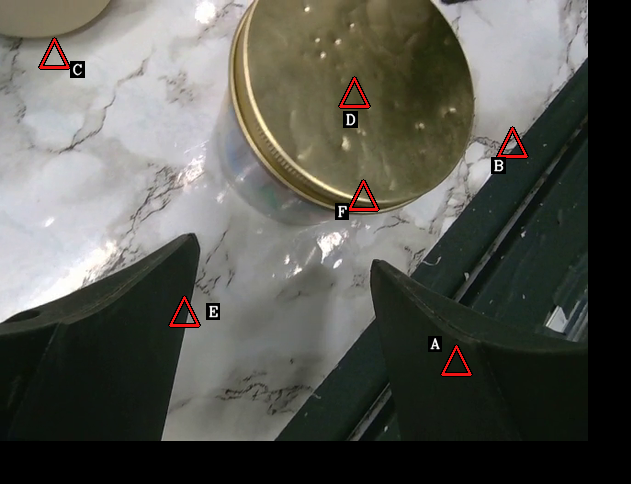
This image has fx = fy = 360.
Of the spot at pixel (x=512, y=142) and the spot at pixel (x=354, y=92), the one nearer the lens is the spot at pixel (x=354, y=92).
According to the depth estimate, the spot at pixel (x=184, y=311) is 14 cm from the camera.
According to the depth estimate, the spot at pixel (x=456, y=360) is 7 cm from the camera.
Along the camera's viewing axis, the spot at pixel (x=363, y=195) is 11 cm out.
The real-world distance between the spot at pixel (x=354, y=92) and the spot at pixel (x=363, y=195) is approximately 3 cm.
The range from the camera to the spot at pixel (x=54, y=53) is 15 cm.
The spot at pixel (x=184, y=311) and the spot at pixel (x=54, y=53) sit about 12 cm from each other.
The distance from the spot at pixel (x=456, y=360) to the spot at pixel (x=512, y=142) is 20 cm.
